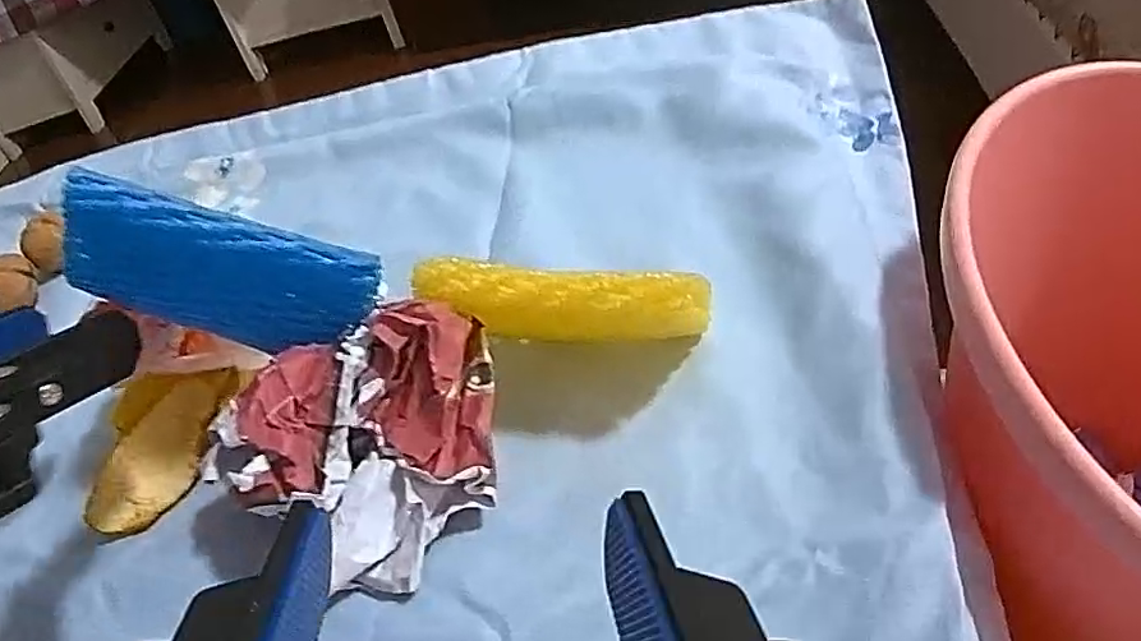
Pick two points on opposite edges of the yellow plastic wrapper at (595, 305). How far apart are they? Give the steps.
Actual size ≈ 8.0 cm
Endpoints: (415, 294), (710, 312)
Size in the image = sqrt((710 - 415)^2 + (312 - 294)^2) = 296 px
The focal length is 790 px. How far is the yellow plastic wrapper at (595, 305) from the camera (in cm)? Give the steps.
Distance from the camera = focal length * actual size / size in the image = 790 * 8.0 / 296 = 21.4 cm
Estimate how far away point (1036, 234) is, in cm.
23.8
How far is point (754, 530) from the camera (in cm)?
18.5
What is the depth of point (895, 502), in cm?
16.9
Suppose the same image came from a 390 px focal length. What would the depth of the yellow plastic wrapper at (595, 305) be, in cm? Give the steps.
Distance from the camera = focal length * actual size / size in the image = 390 * 8.0 / 296 = 10.5 cm
